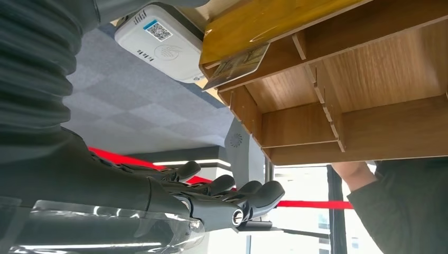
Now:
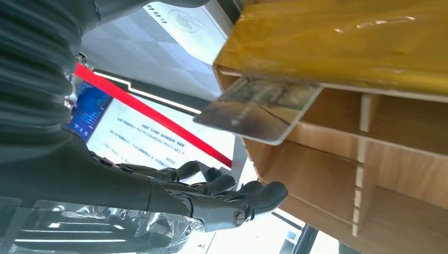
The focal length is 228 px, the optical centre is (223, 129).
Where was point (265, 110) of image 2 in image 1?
[242, 65]
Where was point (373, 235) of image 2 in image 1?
[355, 145]
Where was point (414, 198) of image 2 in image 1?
[368, 108]
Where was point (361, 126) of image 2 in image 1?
[301, 56]
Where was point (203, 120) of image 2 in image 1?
[208, 87]
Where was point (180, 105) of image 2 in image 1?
[168, 161]
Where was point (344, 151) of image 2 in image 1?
[310, 97]
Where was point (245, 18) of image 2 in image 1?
[208, 32]
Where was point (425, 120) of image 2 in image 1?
[331, 38]
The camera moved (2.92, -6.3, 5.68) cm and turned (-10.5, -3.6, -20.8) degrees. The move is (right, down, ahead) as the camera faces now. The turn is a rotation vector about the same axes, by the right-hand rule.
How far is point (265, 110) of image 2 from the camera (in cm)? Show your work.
Same point in image 1: (242, 65)
Lens distortion: small
With the camera's turn undone = (242, 65) rotated by (10.5, 3.6, 20.8) degrees = (289, 32)
Disparity in y = 32 - 110 = -78 px
Pixels from centre = 32 - 129 = -97 px
Depth = (focal length · move down - pixels from centre · move ahead) / disparity = (228 · (-6.3) - (-97) · 5.68) / (-78) = (-1436.4 - (-550.96)) / (-78) = -885.44 / (-78) = 11.4 cm
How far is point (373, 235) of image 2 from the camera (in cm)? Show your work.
Same point in image 1: (355, 145)
Lens distortion: small
With the camera's turn undone = (355, 145) rotated by (10.5, 3.6, 20.8) degrees = (365, 154)
Disparity in y = 154 - 235 = -81 px
Pixels from centre = 154 - 129 = 25 px
Depth = (focal length · move down - pixels from centre · move ahead) / disparity = (228 · (-6.3) - 25 · 5.68) / (-81) = (-1436.4 - 142) / (-81) = -1578.4 / (-81) = 19.5 cm
